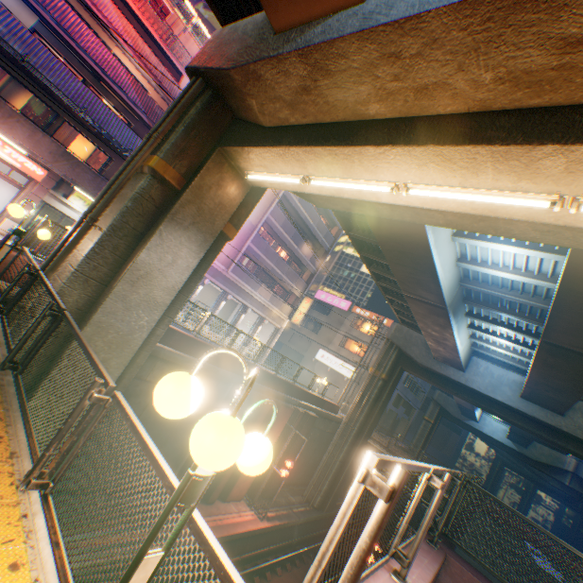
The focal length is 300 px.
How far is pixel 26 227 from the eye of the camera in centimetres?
1641

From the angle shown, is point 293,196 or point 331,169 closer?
point 331,169

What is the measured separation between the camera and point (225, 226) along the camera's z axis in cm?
961

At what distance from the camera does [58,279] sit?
7.61m

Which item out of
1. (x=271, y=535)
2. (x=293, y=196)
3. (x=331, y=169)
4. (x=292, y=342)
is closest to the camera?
(x=331, y=169)

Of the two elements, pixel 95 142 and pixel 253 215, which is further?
pixel 253 215

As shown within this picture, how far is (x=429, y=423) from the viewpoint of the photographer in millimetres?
43477

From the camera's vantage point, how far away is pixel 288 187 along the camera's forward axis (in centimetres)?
823

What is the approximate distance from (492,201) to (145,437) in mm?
5555

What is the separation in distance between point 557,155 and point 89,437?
246 inches

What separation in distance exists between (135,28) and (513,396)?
118ft

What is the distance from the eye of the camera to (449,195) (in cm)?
509

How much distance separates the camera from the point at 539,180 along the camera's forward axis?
13.4ft

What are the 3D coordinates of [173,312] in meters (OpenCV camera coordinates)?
(-3.63, 0.64, 9.34)

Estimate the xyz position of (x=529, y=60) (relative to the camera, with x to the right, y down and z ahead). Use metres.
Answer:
(2.81, -2.73, 3.54)

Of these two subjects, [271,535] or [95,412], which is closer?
[95,412]

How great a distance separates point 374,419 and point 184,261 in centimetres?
2136

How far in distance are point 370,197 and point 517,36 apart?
3.35 metres

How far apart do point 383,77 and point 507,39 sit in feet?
5.53

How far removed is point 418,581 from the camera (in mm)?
3664

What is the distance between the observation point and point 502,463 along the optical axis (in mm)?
72208

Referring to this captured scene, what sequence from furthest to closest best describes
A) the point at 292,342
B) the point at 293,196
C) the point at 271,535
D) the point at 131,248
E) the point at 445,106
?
1. the point at 292,342
2. the point at 293,196
3. the point at 271,535
4. the point at 131,248
5. the point at 445,106

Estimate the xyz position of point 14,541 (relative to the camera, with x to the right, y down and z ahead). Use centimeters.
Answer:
(-226, 204, 248)
